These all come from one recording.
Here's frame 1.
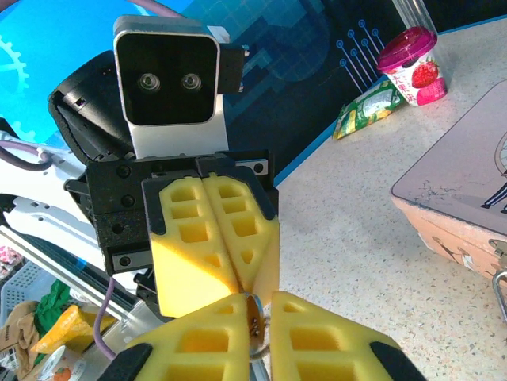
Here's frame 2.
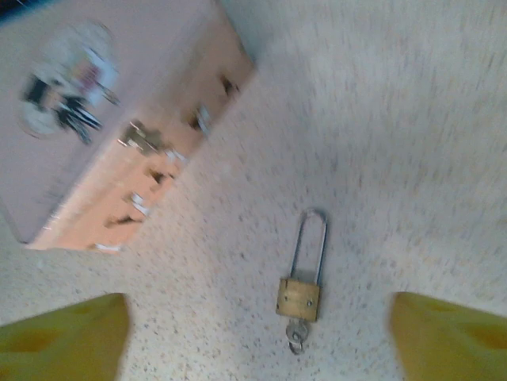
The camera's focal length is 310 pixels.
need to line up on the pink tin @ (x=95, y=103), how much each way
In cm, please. 12.9 cm left and 2.8 cm up
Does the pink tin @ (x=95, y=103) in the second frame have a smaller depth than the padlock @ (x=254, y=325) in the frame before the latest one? no
